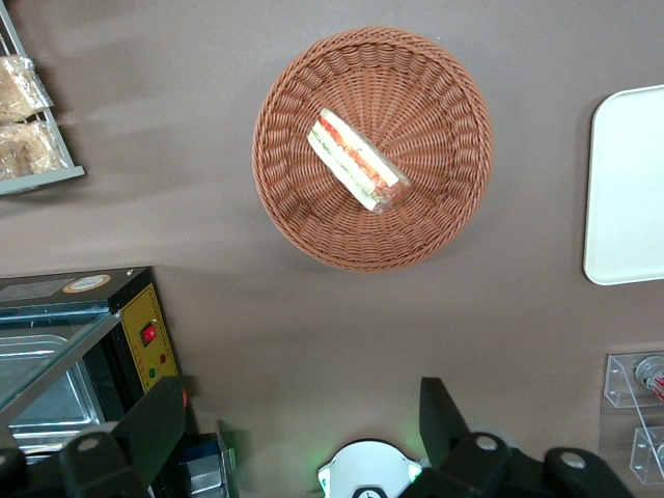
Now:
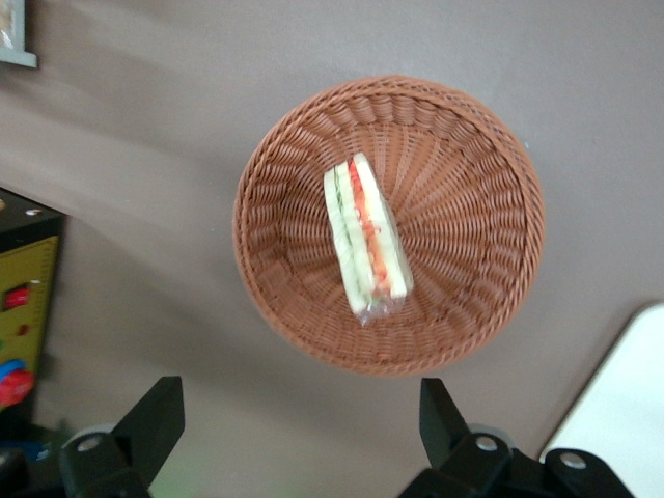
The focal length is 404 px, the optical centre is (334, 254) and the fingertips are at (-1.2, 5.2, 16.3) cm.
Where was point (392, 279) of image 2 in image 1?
[384, 175]
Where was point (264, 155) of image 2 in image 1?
[259, 145]
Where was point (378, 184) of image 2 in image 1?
[346, 122]
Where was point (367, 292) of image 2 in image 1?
[372, 192]
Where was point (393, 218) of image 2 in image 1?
[369, 140]
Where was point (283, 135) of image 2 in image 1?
[265, 124]
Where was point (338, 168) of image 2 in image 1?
[314, 128]
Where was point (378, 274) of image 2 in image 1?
[373, 177]
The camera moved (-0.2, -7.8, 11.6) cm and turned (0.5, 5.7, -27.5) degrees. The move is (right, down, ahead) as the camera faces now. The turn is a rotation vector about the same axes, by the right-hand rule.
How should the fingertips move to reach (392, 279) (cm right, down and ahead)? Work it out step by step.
In image 1: (384, 175)
Lens distortion: small
Corrected for the turn = (384, 175) rotated by (-0.5, -5.7, 27.5) degrees = (375, 202)
Shift in y = 202 - 279 = -77 px
Pixels from centre = 202 - 254 = -52 px
Depth = (focal length * move down - pixels from centre * move ahead) / shift = (404 * (-7.8) - (-52) * 11.6) / (-77) = (-3151.2 - (-603.2)) / (-77) = -2548 / (-77) = 33.1 cm
Right of the camera = (x - centre x) * depth / focal length = (392 - 334) * 33.1 / 404 = 4.8 cm
Down from the camera = (y - centre y) * depth / focal length = (279 - 254) * 33.1 / 404 = 2.0 cm
From the fingertips = (right, down, depth) - fingertips = (4.8, 2.0, 33.1) - (-1.2, 5.2, 16.3) = (6.0, -3.2, 16.8) cm
Would closing now pinch that exact spot? no
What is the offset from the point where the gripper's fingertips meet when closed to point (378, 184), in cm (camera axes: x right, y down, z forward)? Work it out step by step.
In image 1: (346, 122)
Lens distortion: small
Corrected for the turn = (346, 122) rotated by (-0.5, -5.7, 27.5) degrees = (366, 137)
Shift in y = 137 - 184 = -47 px
Pixels from centre = 137 - 254 = -117 px
Depth = (focal length * move down - pixels from centre * move ahead) / shift = (404 * (-7.8) - (-117) * 11.6) / (-47) = (-3151.2 - (-1357.2)) / (-47) = -1794 / (-47) = 38.2 cm
Right of the camera = (x - centre x) * depth / focal length = (378 - 334) * 38.2 / 404 = 4.2 cm
Down from the camera = (y - centre y) * depth / focal length = (184 - 254) * 38.2 / 404 = -6.6 cm
From the fingertips = (right, down, depth) - fingertips = (4.2, -6.6, 38.2) - (-1.2, 5.2, 16.3) = (5.4, -11.8, 21.9) cm
Would closing now pinch that exact spot? no
